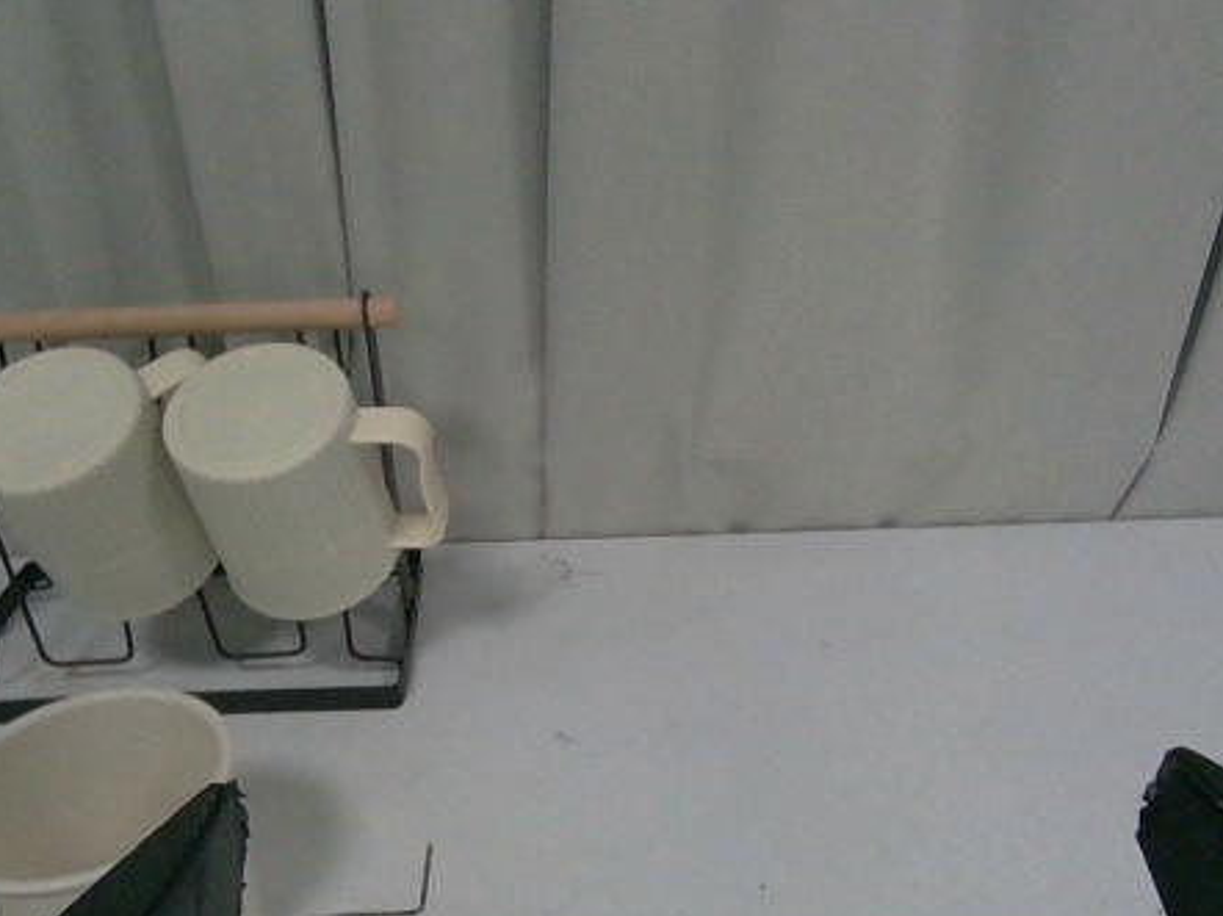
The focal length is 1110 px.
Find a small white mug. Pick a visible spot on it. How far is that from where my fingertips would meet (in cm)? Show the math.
Where the fingertips would meet: pixel (646, 789), depth ~ 10.0 cm
Small white mug: pixel (56, 438), depth ~ 42.8 cm
Ahead = object depth - fingertip depth = 42.8 - 10.0 = 32.8 cm
Right of the fingertips ~ -20.4 cm
Down from the fingertips ~ -6.3 cm
Total distance = sqrt(ahead**2 + right**2 + down**2) = sqrt(32.8**2 + (-20.4)**2 + (-6.3)**2) = 39.1 cm
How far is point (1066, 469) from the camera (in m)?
0.630
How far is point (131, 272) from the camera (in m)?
0.538
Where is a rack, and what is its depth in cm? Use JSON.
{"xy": [347, 660], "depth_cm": 54.7}
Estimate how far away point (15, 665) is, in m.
0.553
